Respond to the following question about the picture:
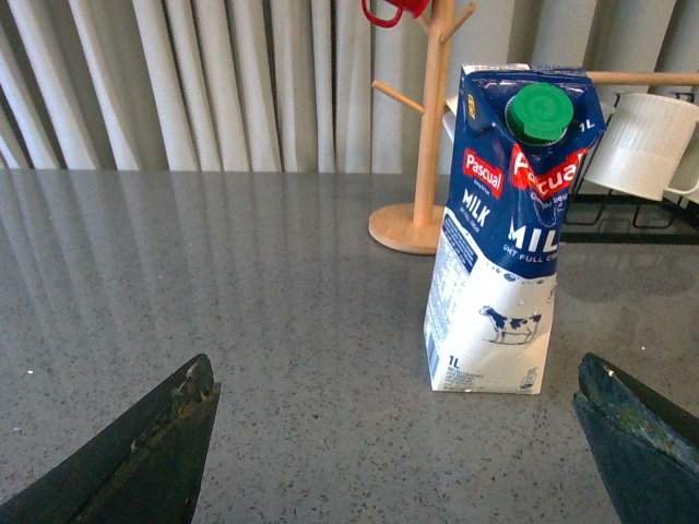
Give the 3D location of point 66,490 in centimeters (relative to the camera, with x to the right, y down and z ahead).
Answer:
(-4.0, 3.2, 6.1)

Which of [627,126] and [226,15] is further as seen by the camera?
[226,15]

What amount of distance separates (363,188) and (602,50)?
0.41m

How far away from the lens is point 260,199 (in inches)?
24.80

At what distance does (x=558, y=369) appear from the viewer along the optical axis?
1.059ft

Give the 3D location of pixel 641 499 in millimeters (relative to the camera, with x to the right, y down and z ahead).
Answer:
(54, 43, 80)

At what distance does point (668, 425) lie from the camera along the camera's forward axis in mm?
74

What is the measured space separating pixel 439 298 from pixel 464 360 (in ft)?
0.16

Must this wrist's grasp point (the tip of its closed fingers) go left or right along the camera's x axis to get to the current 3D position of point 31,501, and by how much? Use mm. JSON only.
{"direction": "left", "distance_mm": 53}

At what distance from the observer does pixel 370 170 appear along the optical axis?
2.416 ft

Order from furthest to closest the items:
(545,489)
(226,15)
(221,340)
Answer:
(226,15) → (221,340) → (545,489)

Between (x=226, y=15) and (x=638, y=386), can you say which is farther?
(x=226, y=15)

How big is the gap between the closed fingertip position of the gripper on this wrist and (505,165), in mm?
152

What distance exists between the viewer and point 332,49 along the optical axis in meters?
0.64

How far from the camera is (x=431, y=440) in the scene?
26.6 centimetres

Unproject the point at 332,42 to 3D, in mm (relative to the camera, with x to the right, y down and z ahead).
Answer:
(-25, -331, 633)

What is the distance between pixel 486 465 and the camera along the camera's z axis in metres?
0.25

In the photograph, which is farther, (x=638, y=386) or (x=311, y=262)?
(x=311, y=262)

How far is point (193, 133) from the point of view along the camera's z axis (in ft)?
2.33

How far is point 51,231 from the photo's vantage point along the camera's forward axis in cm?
52.2

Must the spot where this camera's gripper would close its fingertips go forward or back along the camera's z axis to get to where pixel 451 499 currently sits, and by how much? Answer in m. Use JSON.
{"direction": "forward", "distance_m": 0.131}

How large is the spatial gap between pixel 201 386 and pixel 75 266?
0.44m

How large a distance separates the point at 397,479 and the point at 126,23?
0.72 meters

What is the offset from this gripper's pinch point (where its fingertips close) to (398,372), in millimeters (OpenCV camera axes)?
(27, 55, 216)

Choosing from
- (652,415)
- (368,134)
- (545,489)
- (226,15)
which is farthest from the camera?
(368,134)

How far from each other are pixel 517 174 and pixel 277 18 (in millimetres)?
535

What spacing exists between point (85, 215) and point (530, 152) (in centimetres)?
56.2
